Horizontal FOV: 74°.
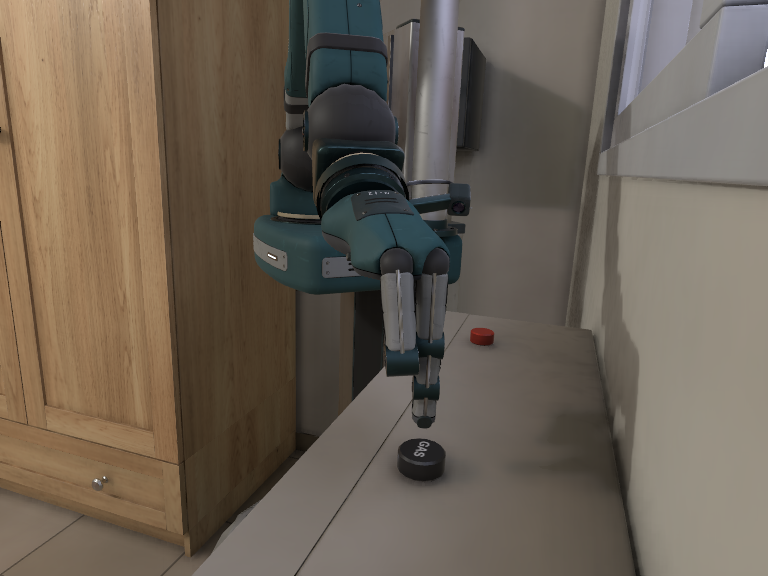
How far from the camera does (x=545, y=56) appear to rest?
1.31 metres

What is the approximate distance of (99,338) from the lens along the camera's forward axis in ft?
4.06

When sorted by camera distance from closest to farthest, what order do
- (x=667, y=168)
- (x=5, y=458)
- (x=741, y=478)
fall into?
(x=741, y=478) → (x=667, y=168) → (x=5, y=458)

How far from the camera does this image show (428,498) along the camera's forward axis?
10.69 inches

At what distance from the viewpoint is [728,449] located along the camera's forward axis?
0.14m

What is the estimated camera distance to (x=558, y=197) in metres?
1.37

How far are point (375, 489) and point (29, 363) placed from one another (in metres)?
1.40

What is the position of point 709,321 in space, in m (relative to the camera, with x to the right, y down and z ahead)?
(0.110, 0.011, 0.173)

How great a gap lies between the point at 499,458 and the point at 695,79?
0.24 m

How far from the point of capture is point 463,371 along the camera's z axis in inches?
17.46

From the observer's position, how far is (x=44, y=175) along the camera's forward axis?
118.6cm

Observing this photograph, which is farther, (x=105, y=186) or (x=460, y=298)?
(x=460, y=298)

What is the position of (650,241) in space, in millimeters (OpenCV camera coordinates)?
(155, -27, 297)

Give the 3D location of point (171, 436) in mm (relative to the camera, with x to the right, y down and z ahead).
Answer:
(-508, 355, 1218)

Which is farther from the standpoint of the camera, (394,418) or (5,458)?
(5,458)

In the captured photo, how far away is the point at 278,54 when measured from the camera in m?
1.44

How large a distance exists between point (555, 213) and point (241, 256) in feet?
2.82

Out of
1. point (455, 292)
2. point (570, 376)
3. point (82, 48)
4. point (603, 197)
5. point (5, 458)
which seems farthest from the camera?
point (5, 458)

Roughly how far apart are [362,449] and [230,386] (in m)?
1.17

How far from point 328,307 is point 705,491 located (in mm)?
1540

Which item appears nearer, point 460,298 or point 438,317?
point 438,317

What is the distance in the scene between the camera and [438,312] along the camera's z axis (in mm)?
271

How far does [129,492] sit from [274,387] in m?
0.49
